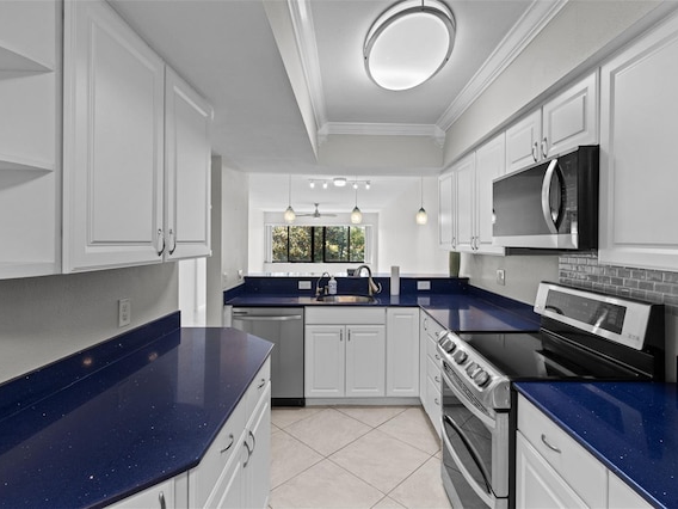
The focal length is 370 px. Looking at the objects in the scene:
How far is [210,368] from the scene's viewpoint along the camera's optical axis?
160 centimetres

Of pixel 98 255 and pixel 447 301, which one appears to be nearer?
pixel 98 255

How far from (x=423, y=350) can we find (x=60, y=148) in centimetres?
278

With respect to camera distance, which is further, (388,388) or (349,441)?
(388,388)

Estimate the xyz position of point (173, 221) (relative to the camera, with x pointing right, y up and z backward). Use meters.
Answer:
(-0.70, 0.14, -1.62)

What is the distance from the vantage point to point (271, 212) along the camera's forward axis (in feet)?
36.6

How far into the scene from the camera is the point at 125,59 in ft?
4.14

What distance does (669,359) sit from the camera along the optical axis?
141 centimetres

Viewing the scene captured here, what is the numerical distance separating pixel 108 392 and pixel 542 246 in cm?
181

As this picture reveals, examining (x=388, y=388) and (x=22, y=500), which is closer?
(x=22, y=500)

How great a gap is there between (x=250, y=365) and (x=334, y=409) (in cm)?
186

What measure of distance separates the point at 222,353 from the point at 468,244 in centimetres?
191

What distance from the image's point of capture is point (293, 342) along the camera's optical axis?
3271 millimetres

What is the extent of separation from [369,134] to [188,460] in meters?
2.95

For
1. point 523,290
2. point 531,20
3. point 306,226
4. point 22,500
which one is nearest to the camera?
point 22,500

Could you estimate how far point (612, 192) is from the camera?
4.41ft

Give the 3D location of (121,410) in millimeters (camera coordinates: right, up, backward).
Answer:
(-678, -486, -1183)

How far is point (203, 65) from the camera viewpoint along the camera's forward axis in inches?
62.3

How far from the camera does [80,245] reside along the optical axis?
3.46 ft

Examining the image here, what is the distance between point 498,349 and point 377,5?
175cm

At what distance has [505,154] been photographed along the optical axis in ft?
7.23

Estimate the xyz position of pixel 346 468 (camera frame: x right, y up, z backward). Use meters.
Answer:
(0.05, -1.37, -2.38)

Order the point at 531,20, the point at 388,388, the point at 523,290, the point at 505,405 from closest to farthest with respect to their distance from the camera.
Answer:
the point at 505,405
the point at 531,20
the point at 523,290
the point at 388,388
